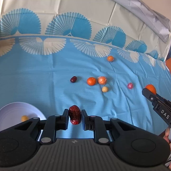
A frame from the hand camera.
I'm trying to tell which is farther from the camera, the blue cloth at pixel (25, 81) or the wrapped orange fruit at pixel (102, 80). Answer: The wrapped orange fruit is the more distant one.
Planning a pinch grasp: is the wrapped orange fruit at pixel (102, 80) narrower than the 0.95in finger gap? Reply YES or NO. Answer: NO
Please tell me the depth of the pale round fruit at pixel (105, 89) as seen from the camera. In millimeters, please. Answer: It's roughly 398mm from the lens.
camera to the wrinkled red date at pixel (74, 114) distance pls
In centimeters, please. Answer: 13.8cm or so.
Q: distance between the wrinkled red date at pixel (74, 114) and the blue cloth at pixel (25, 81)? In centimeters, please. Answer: I get 29.4cm.
